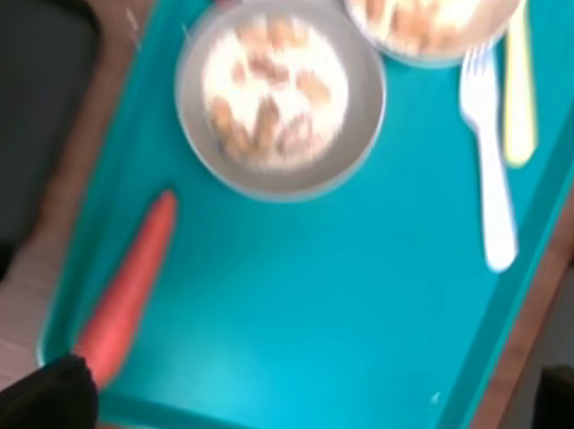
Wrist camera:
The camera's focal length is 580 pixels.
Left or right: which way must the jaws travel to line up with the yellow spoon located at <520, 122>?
Right.
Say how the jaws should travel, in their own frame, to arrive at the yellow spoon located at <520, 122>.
14.1 cm to the right, 6.4 cm down, 30.3 cm forward.
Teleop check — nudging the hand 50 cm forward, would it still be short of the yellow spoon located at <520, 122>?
No.
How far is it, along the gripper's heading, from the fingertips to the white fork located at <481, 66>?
Approximately 31.3 cm.
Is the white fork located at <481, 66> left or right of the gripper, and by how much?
11.2 cm to the right.
